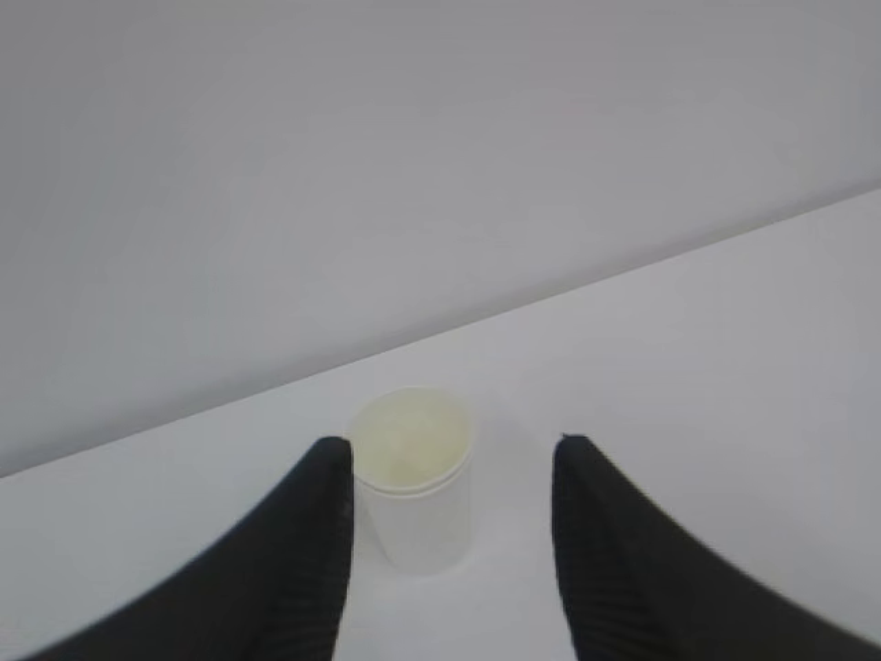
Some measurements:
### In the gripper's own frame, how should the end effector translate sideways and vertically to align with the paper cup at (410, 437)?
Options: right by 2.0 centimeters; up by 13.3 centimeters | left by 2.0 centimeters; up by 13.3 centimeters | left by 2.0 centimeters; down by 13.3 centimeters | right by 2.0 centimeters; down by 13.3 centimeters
left by 2.0 centimeters; down by 13.3 centimeters

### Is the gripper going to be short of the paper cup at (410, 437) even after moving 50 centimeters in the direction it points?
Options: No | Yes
No

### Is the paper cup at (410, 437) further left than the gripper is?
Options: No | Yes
Yes

